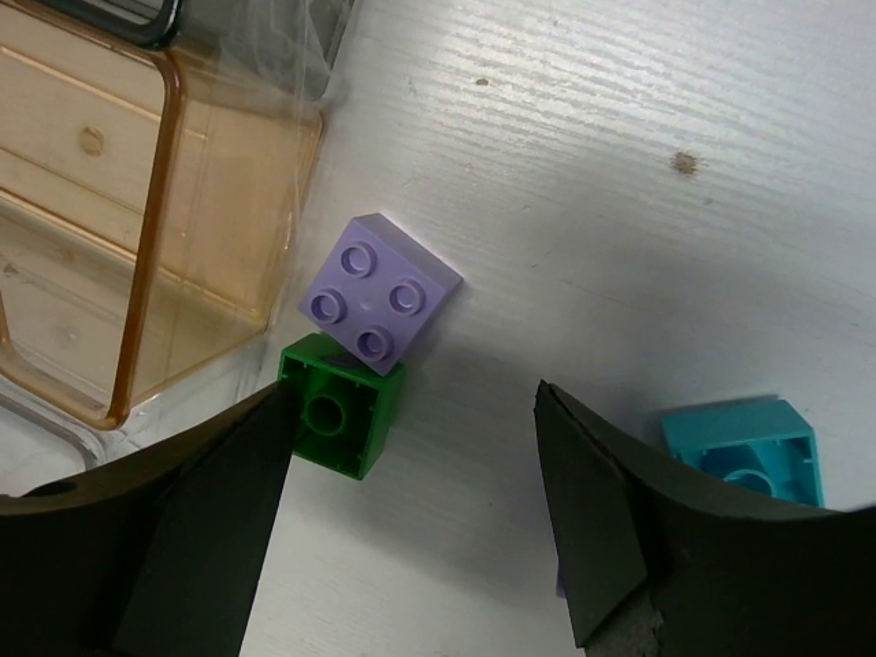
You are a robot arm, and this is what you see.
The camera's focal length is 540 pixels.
Suppose a light puff of air blows the light blue lego at pixel (746,448) slightly toward the camera's right. Do the light blue lego at pixel (746,448) and the upside-down green lego at pixel (338,416) end up closer together or further apart?
a. further apart
b. closer together
=> a.
Which direction, left or right, must x grow across the image so that the upside-down green lego at pixel (338,416) gets a larger x than the light blue lego at pixel (746,448)?
a. left
b. right
=> a.
